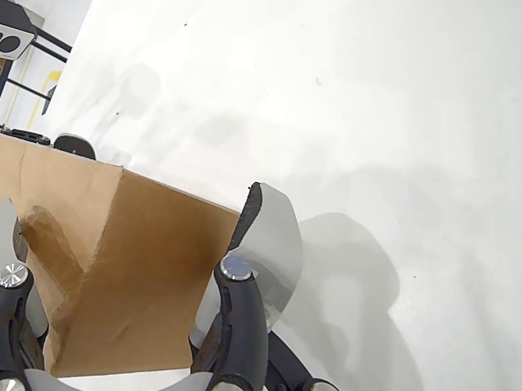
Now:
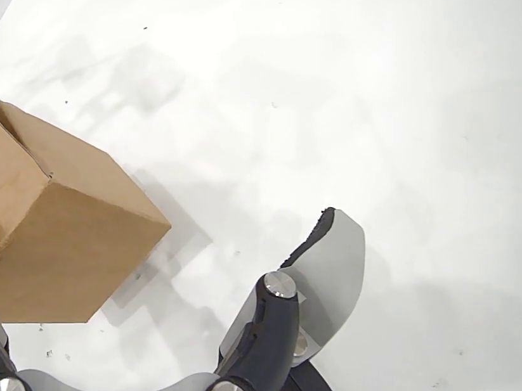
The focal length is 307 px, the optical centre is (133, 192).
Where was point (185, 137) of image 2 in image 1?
[219, 139]
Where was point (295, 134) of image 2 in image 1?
[345, 119]
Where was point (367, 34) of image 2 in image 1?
out of view
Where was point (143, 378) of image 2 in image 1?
out of view
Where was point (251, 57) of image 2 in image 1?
[291, 34]
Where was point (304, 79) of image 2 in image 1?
[356, 47]
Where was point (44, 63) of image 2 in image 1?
[101, 81]
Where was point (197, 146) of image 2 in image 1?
[231, 147]
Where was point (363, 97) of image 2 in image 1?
[438, 58]
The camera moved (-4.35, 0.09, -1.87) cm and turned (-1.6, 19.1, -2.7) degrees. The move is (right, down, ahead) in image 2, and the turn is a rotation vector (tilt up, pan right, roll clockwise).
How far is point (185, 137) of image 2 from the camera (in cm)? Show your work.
Match in image 1: (219, 139)
Lens distortion: small
Without the rotation = (219, 139) rotated by (1.6, -19.1, 2.7) degrees = (117, 134)
Parallax in x = 117 − 185 = -68 px
Pixels from centre = 117 − 133 = -16 px
Depth = (focal length × move right − pixels from centre × move ahead) ÷ parallax = (307 × (-4.35) − (-16) × (-1.87)) ÷ (-68) = (-1335.45 − 29.92) ÷ (-68) = -1365.37 ÷ (-68) = 20.1 cm
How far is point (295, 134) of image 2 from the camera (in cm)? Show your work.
Match in image 1: (345, 119)
Lens distortion: too large to triangulate
Depth ≈ 16.3 cm
